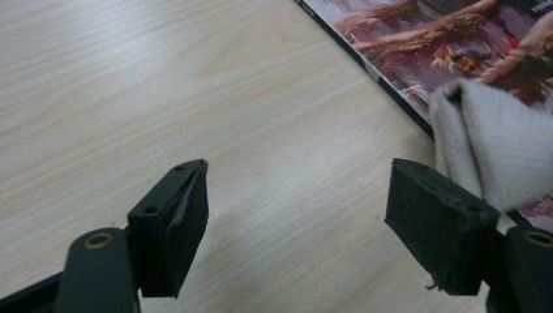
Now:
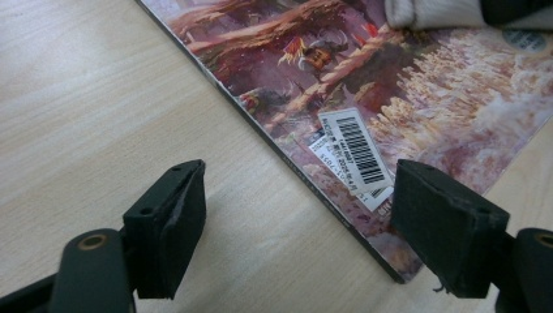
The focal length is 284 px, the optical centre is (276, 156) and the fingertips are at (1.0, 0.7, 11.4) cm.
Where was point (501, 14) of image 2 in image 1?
out of view
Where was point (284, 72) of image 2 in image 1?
[439, 73]
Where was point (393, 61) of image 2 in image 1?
[536, 72]
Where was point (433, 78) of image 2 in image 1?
out of view
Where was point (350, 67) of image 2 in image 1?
[495, 74]
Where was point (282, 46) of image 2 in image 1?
[432, 51]
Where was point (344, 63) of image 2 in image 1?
[490, 70]
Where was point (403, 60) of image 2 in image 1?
[546, 72]
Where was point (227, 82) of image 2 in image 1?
[391, 78]
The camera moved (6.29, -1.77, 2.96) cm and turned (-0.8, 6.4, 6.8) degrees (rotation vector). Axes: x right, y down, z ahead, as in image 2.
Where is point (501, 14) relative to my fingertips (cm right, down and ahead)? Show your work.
In image 1: out of view, so can't triangulate
Estimated depth ≈ 15.3 cm
Right of the camera = (x - centre x) * depth / focal length = (501 - 276) * 15.3 / 284 = 12.1 cm
Down from the camera = (y - centre y) * depth / focal length = (14 - 156) * 15.3 / 284 = -7.6 cm
From the fingertips = (right, down, depth) - fingertips = (12.1, -7.6, 15.3) - (1.0, 0.7, 11.4) = (11.1, -8.3, 3.9) cm
Between the fingers? no
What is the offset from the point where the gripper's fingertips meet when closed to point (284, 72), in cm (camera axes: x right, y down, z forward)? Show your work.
In image 1: (439, 73)
Lens distortion: small
With the camera's turn undone = (439, 73) rotated by (0.8, -6.4, -6.8) degrees = (389, 57)
Parallax in x = 389 - 284 = 105 px
Pixels from centre = 389 - 276 = 113 px
Depth = (focal length * move right - pixels from centre * move ahead) / parallax = (284 * 6.29 - 113 * 2.96) / 105 = (1786.36 - 334.48) / 105 = 1451.88 / 105 = 13.8 cm
Right of the camera = (x - centre x) * depth / focal length = (284 - 276) * 13.8 / 284 = 0.4 cm
Down from the camera = (y - centre y) * depth / focal length = (72 - 156) * 13.8 / 284 = -4.1 cm
From the fingertips = (right, down, depth) - fingertips = (0.4, -4.1, 13.8) - (1.0, 0.7, 11.4) = (-0.6, -4.8, 2.4) cm
Between the fingers? no
